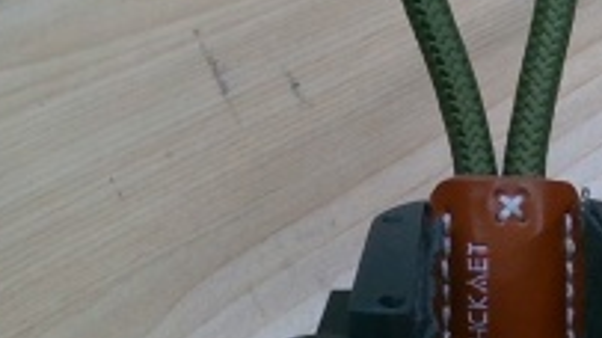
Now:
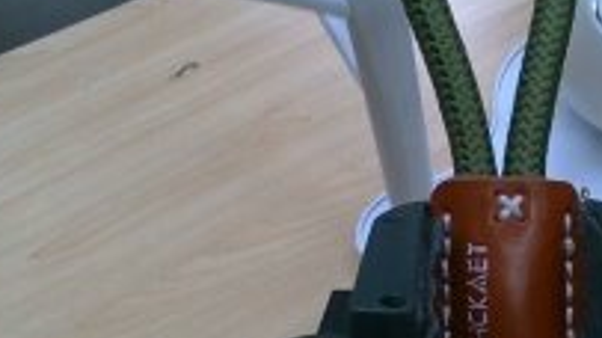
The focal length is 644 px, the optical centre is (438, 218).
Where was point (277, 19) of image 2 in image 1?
out of view
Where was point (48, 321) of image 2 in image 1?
out of view
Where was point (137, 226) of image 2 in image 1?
out of view
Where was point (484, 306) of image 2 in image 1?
moved
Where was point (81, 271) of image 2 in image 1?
out of view
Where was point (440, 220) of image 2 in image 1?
on the gripper
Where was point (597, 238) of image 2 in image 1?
on the gripper
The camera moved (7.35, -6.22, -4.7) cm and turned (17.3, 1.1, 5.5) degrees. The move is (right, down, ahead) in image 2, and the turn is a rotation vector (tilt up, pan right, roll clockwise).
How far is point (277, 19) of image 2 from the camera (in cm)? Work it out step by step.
Match in image 1: out of view, so can't triangulate
Estimated depth ≈ 42.7 cm
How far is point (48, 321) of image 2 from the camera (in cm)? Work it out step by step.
Match in image 1: out of view, so can't triangulate
Estimated depth ≈ 29.2 cm
